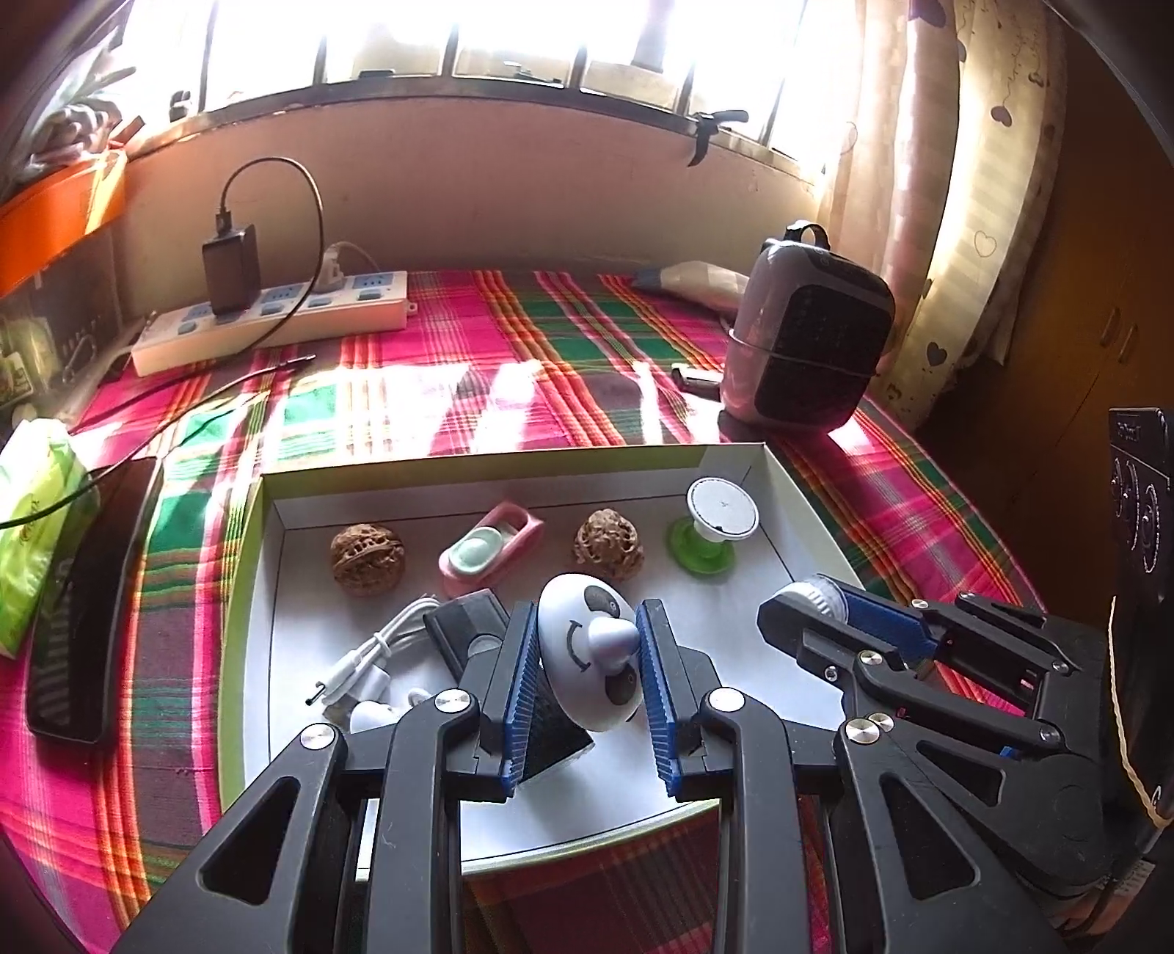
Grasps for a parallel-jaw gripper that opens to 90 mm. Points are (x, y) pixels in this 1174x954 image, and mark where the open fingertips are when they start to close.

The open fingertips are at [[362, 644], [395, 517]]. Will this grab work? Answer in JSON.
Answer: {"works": false, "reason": "blocked"}

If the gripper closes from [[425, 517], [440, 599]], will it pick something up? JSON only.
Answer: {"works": false, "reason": "misses"}

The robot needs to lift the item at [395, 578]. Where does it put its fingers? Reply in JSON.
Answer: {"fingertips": [[313, 593], [432, 555]]}

